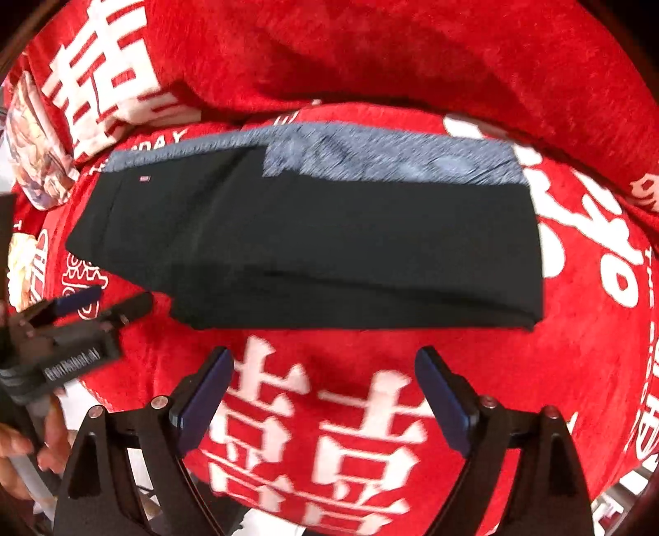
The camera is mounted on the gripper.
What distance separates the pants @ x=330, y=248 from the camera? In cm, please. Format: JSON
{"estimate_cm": 20.6}
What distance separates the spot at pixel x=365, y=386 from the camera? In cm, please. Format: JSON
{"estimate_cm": 18.4}
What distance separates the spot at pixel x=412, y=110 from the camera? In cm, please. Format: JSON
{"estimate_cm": 23.1}
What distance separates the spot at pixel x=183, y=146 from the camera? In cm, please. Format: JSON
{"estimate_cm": 24.1}
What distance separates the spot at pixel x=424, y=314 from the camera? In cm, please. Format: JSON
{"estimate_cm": 18.4}
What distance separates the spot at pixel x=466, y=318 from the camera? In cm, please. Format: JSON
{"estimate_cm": 17.7}
